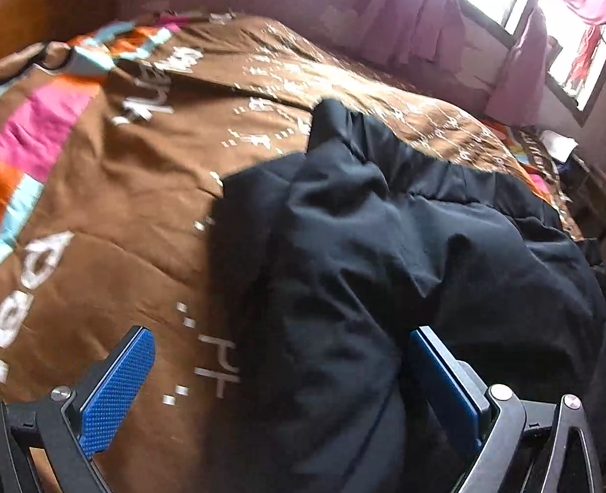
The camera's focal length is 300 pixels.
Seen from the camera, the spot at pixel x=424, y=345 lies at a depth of 0.101 m.
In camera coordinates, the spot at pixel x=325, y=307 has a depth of 0.118 m.
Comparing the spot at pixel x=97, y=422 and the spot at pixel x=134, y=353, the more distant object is the spot at pixel x=134, y=353.
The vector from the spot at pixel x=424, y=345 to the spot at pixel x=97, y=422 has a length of 0.112 m.
